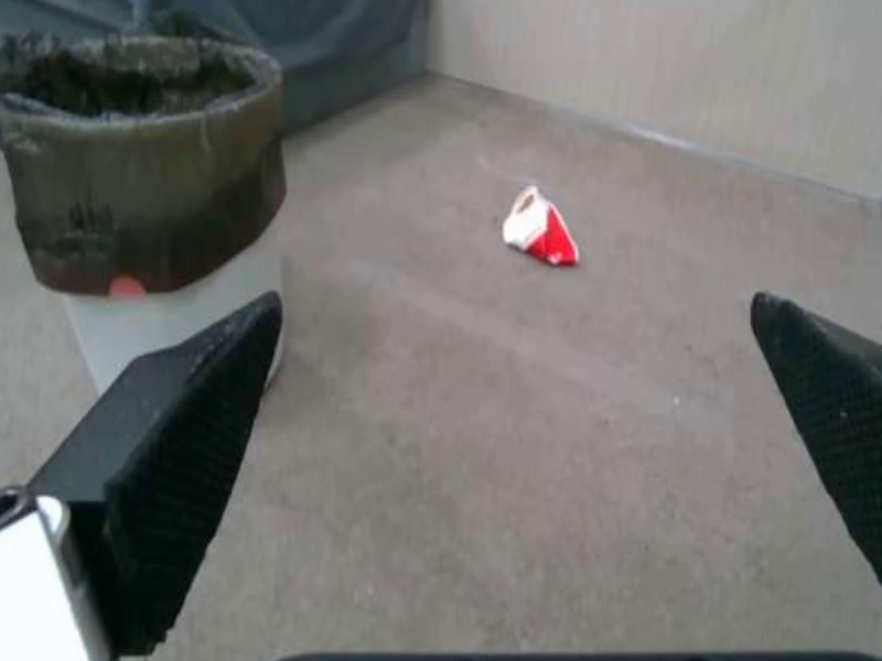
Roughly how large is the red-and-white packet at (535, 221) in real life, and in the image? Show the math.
Physical span ≈ 11.8 cm
Edges: (510, 210), (572, 239)
Span in the image = sqrt((572 - 510)^2 + (239 - 210)^2) = 68 px
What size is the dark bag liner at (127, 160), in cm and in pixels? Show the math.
Physical span ≈ 25.0 cm
Edges: (122, 37), (132, 278)
Span in the image = sqrt((132 - 122)^2 + (278 - 37)^2) = 241 px
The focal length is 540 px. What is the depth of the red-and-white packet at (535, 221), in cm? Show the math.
Depth = focal length * physical span / span in the image = 540 * 11.8 / 68 = 93.7 cm
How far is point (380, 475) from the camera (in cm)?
53.3
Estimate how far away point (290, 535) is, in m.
0.474
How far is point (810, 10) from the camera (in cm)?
118.0
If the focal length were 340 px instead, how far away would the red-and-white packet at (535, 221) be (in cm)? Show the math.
Depth = focal length * physical span / span in the image = 340 * 11.8 / 68 = 59.0 cm
